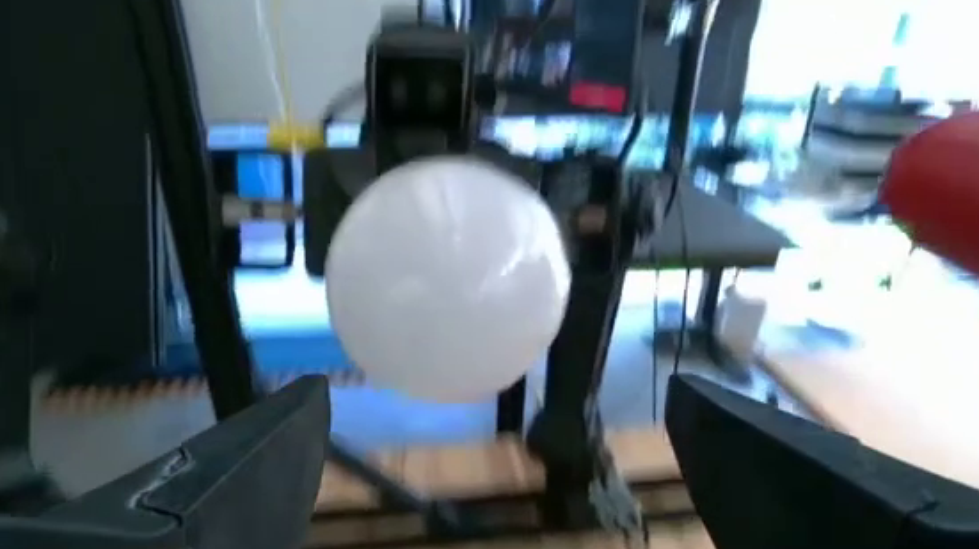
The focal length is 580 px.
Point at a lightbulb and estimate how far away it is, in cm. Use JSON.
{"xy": [446, 260], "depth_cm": 12.3}
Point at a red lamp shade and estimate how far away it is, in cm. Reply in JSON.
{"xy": [944, 182], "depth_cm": 16.6}
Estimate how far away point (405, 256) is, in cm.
12.5
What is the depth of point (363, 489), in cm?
76.7
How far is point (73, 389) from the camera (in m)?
2.521
